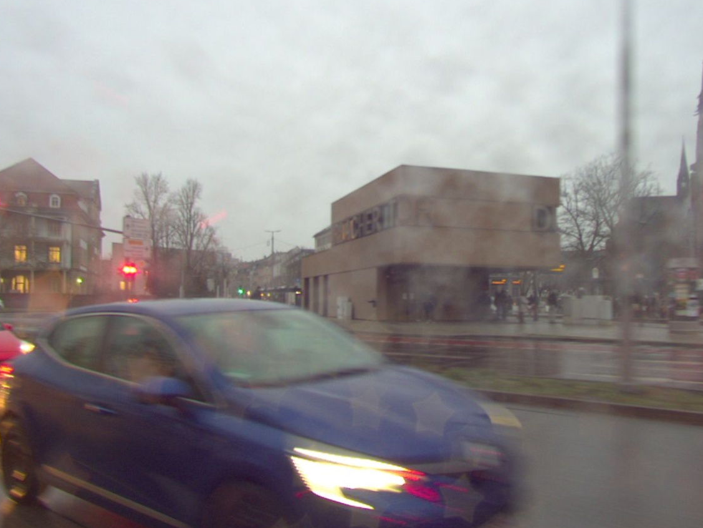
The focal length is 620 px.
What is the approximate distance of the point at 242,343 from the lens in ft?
14.8

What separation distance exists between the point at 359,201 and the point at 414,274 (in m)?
5.66

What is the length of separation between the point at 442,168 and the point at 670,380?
824 inches

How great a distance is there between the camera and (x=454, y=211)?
30.8 metres

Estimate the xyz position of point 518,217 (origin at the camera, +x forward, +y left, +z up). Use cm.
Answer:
(3175, -859, 231)

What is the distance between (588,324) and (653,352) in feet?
48.0

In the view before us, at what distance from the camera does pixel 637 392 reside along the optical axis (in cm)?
799

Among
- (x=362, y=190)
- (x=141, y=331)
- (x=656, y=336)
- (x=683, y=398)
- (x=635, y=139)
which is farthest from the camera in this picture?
(x=362, y=190)

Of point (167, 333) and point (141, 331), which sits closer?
point (167, 333)

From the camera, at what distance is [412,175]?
3014 centimetres

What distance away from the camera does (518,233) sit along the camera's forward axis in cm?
3180

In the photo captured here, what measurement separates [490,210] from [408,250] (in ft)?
16.1

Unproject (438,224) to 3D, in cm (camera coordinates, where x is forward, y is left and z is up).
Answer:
(3044, -430, 185)

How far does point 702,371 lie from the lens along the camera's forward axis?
38.4 ft

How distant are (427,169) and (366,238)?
242 inches

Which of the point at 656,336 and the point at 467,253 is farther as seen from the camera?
the point at 467,253

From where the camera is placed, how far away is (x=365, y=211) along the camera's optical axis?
35200 millimetres

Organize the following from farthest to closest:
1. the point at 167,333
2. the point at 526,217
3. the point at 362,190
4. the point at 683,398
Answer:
the point at 362,190 → the point at 526,217 → the point at 683,398 → the point at 167,333

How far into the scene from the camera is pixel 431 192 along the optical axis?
30440 mm

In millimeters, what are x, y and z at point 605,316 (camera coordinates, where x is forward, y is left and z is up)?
(28612, -11860, -2345)

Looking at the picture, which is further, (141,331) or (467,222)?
(467,222)

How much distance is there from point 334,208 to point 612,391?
111ft

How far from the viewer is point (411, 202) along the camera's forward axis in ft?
98.7
